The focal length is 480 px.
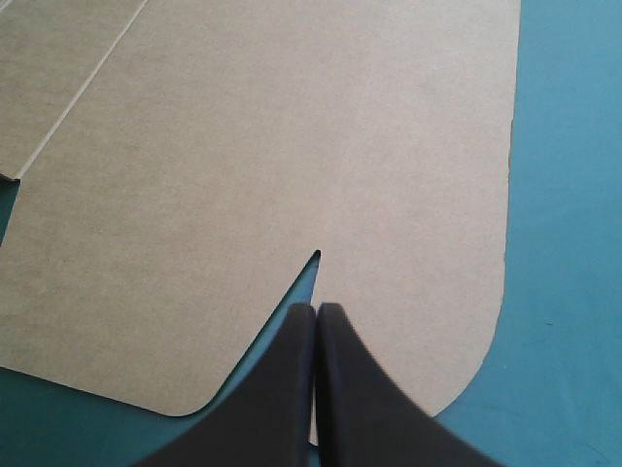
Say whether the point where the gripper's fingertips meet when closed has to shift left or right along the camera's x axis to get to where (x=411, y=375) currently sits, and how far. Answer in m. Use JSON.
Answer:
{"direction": "right", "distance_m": 0.048}

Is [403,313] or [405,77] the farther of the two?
[405,77]

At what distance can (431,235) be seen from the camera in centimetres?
27.4

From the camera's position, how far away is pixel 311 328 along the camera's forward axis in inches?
4.04

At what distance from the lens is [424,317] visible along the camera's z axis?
0.819 feet

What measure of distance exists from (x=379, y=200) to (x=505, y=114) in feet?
0.376

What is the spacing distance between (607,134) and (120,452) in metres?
0.337

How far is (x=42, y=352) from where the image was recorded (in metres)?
0.232

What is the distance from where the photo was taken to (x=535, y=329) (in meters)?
0.250

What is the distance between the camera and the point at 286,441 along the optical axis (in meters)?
0.064

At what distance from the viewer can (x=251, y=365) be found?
23.4cm

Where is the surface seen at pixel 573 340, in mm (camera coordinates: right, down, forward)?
(135, 66, 248)

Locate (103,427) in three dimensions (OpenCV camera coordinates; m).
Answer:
(-0.093, 0.097, 0.217)

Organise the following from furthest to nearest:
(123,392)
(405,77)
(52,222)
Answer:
(405,77) > (52,222) > (123,392)

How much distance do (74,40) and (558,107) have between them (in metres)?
0.338

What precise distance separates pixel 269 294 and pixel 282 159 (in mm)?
88

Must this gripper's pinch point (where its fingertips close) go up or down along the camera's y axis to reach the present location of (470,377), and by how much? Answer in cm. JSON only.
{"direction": "down", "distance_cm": 4.9}

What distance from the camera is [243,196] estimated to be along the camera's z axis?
0.924 ft

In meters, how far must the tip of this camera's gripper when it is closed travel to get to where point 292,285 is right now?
0.133

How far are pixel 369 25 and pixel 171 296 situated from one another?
246mm

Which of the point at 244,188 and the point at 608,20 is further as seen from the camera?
the point at 608,20

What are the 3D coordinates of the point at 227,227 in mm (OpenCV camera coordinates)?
(-46, 9, 271)

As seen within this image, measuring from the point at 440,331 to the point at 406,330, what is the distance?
17mm

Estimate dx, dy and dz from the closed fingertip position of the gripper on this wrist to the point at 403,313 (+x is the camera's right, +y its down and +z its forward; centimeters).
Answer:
(4.7, 2.1, 12.8)

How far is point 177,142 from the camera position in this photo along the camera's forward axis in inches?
11.78

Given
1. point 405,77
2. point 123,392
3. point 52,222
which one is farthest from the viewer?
point 405,77
